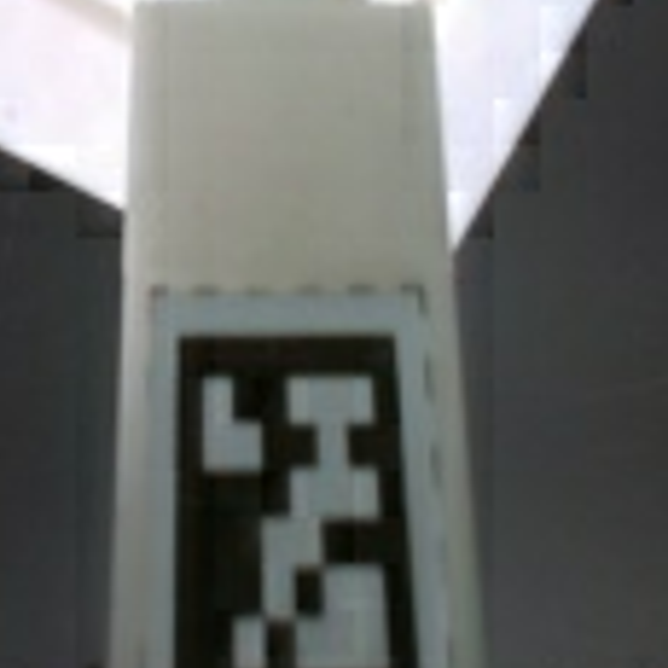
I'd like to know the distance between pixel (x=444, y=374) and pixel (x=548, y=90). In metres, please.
Straight line: 0.120 metres.
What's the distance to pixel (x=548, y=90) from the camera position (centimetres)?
Estimated at 18.9 centimetres.
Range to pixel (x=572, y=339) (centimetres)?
Close to 22.4 centimetres.
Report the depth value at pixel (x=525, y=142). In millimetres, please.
The depth is 195 millimetres.
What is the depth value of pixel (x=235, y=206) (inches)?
Estimated at 3.1 inches.
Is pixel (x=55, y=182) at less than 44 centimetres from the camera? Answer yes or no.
yes
